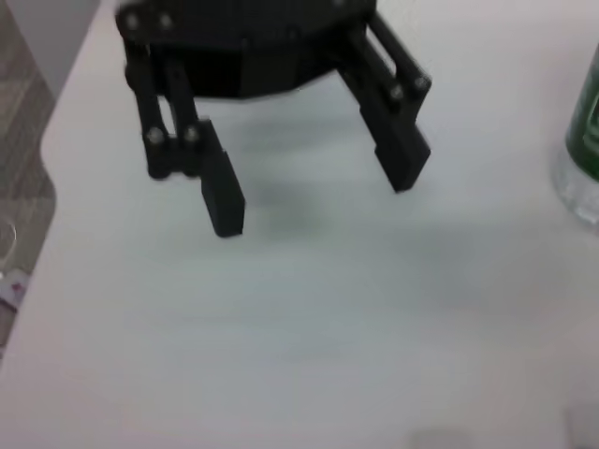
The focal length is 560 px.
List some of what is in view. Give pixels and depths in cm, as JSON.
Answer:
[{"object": "bottle", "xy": [585, 159], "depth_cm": 24.3}]

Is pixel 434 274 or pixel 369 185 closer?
pixel 434 274

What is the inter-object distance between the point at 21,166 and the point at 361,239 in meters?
1.336

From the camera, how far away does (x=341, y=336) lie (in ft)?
0.778

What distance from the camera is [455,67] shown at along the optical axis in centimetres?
34.6

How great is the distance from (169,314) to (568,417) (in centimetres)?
16.4

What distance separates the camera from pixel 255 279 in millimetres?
258

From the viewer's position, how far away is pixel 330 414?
0.217 m

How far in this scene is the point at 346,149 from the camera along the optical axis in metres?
0.308

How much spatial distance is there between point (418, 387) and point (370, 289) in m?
0.048

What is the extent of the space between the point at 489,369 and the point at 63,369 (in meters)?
0.173

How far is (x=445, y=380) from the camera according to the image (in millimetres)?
222

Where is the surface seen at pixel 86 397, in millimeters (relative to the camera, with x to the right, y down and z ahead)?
(-88, 68, 228)

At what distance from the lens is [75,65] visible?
14.76 inches

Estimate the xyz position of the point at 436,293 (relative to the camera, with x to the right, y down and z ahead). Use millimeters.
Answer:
(57, 29, 247)

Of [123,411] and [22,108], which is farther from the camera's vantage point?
[22,108]

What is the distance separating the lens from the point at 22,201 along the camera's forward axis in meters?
1.316

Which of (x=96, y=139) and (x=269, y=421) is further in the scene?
(x=96, y=139)
